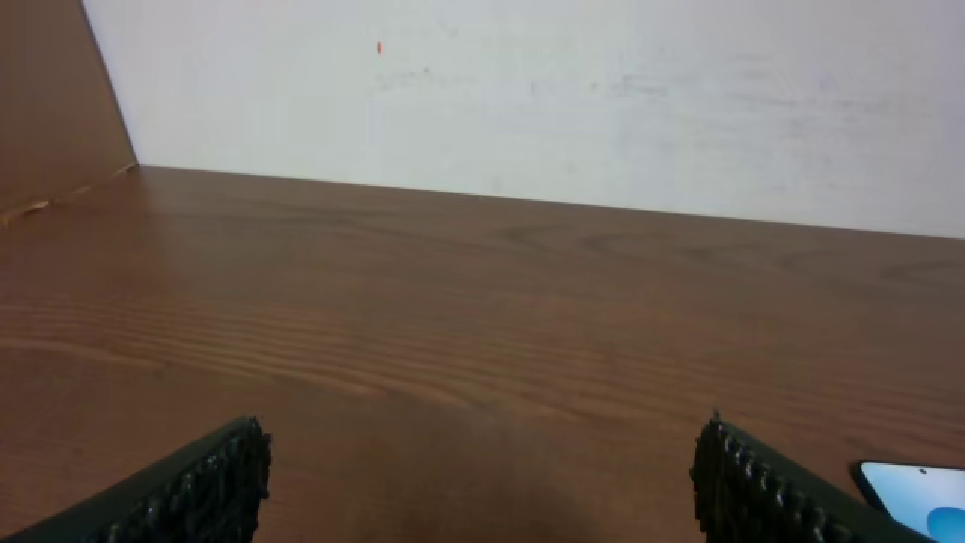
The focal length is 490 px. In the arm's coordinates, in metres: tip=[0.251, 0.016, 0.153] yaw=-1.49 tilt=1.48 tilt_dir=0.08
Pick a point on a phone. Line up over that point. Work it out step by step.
Phone: at (915, 490)
Going straight down, the gripper lands: below the image
Offset right in the image ≈ 0.247 m
Offset up in the image ≈ 0.105 m
Image right, in the arm's axes = (cos(yaw), sin(yaw)) = (cos(-1.49), sin(-1.49)) = (0.081, -0.997)
Image up, in the arm's axes = (-sin(yaw), cos(yaw)) = (0.997, 0.081)
Move = offset right * image right + offset up * image up = 0.247 * (0.081, -0.997) + 0.105 * (0.997, 0.081) = (0.125, -0.238) m
Target = tip + move = (0.251, 0.016) + (0.125, -0.238) = (0.376, -0.222) m
Length of the move = sqrt(0.125^2 + (-0.238)^2) = 0.269 m
Lined up before moving (within 0.02 m)? 0.269 >= 0.02, so no
